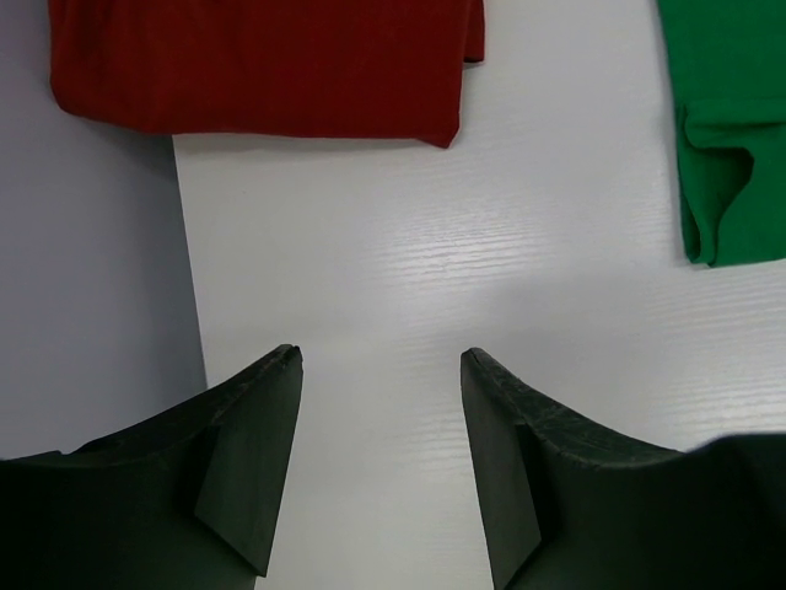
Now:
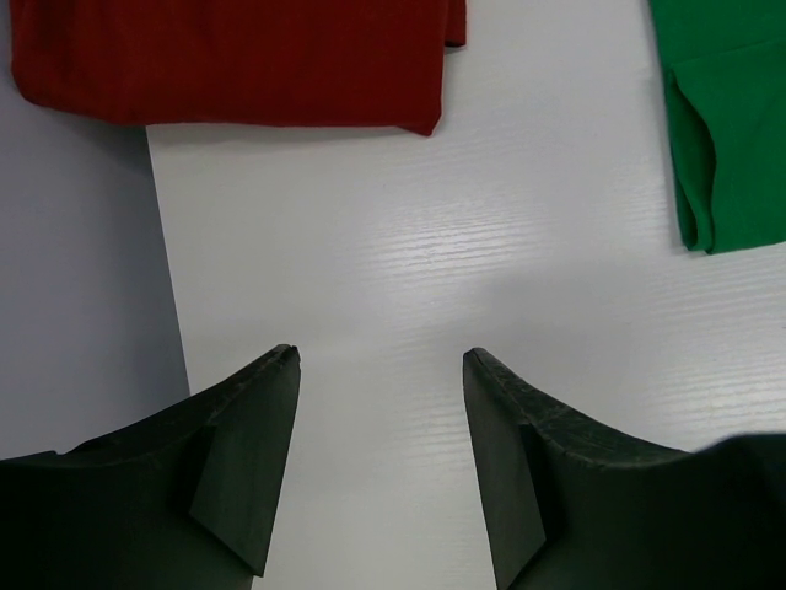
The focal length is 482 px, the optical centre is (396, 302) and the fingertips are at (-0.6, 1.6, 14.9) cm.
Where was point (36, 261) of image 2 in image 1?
[66, 261]
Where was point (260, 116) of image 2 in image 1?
[285, 127]
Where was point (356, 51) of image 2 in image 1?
[379, 66]
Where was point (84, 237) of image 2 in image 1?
[112, 240]
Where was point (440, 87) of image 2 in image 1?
[458, 102]
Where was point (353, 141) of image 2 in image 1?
[372, 152]
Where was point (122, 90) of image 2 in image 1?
[153, 101]
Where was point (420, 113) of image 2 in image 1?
[439, 127]
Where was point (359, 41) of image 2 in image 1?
[381, 57]
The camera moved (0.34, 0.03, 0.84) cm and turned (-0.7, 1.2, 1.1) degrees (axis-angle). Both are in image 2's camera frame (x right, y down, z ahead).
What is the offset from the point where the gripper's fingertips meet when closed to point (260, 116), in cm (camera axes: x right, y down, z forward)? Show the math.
In image 1: (285, 127)
Lens distortion: small
Corrected for the turn = (285, 127) rotated by (0.7, -1.2, -1.1) degrees = (270, 122)
Disparity in x = 270 - 260 = 10 px
Pixels from centre = 270 - 396 = -126 px
Depth = (focal length × move right - pixels from centre × move ahead) / disparity = (482 × 0.34 - (-126) × 0.84) / 10 = (163.88 - (-105.84)) / 10 = 269.72 / 10 = 27.0 cm
Right of the camera = (x - centre x) × depth / focal length = (260 - 396) × 27.0 / 482 = -7.6 cm
Down from the camera = (y - centre y) × depth / focal length = (116 - 302) × 27.0 / 482 = -10.4 cm
From the fingertips = (right, down, depth) - fingertips = (-7.6, -10.4, 27.0) - (-0.6, 1.6, 14.9) = (-7.0, -12.0, 12.1) cm
Between the fingers? no
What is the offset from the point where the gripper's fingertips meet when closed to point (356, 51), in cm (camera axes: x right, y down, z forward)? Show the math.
In image 1: (379, 66)
Lens distortion: small
Corrected for the turn = (379, 66) rotated by (0.7, -1.2, -1.1) degrees = (364, 59)
Disparity in x = 364 - 356 = 8 px, too small to triangulate
Estimated depth ≈ 24.9 cm
Right of the camera = (x - centre x) × depth / focal length = (356 - 396) × 24.9 / 482 = -2.1 cm
Down from the camera = (y - centre y) × depth / focal length = (51 - 302) × 24.9 / 482 = -13.0 cm
From the fingertips = (right, down, depth) - fingertips = (-2.1, -13.0, 24.9) - (-0.6, 1.6, 14.9) = (-1.5, -14.6, 10.0) cm
Between the fingers? no
